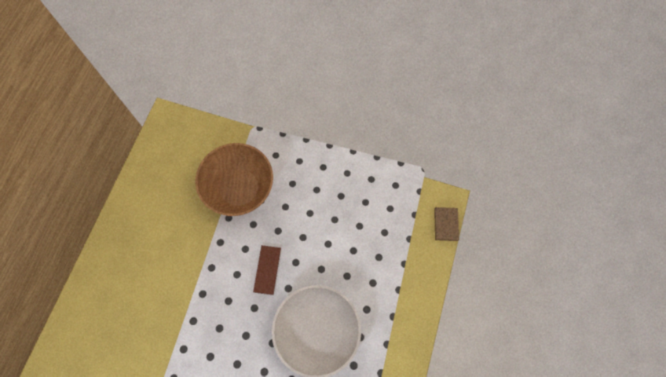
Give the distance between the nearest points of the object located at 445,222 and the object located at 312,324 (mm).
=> 174
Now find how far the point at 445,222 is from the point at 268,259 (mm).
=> 291
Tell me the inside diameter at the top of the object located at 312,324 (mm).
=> 122
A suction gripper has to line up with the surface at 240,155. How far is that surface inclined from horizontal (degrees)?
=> 57
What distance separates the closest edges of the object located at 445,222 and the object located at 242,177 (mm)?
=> 267
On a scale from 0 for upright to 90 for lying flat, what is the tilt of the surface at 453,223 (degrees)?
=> 90
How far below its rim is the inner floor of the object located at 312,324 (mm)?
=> 32
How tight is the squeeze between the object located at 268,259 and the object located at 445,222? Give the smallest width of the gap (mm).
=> 249
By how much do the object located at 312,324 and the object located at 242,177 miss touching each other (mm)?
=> 139
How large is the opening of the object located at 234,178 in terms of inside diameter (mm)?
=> 116
